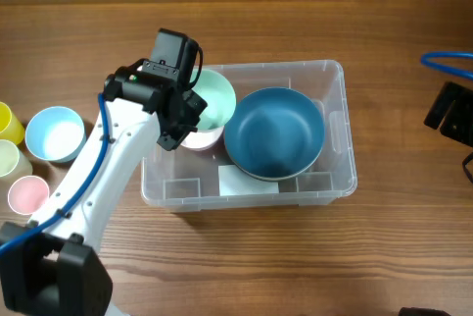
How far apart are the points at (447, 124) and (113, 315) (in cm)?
52.0
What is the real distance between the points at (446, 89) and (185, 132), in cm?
39.0
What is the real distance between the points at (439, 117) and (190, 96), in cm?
37.3
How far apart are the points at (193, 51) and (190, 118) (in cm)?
12.3
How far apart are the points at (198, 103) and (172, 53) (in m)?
0.133
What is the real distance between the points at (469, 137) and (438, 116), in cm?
6.3
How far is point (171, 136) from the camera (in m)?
0.713
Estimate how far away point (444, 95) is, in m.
0.614
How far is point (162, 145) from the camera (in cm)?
71.4
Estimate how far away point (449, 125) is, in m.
0.605
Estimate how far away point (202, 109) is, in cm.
71.2
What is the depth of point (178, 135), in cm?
71.3
